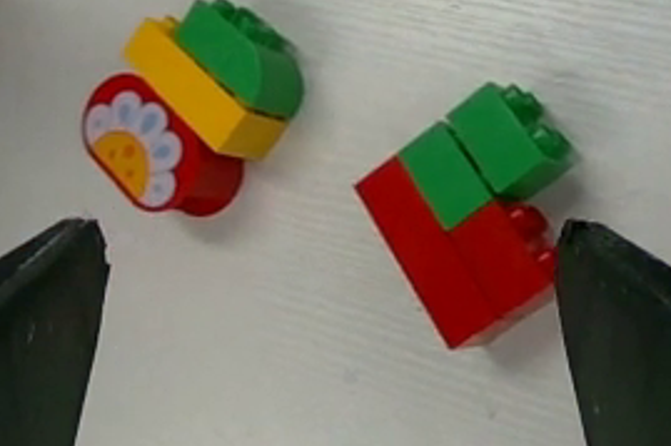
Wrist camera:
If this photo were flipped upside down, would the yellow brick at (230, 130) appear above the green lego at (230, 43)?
yes
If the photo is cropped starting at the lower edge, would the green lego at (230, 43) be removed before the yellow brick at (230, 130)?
no
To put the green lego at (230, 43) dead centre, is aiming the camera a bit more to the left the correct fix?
yes
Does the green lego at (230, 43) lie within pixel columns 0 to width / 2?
yes
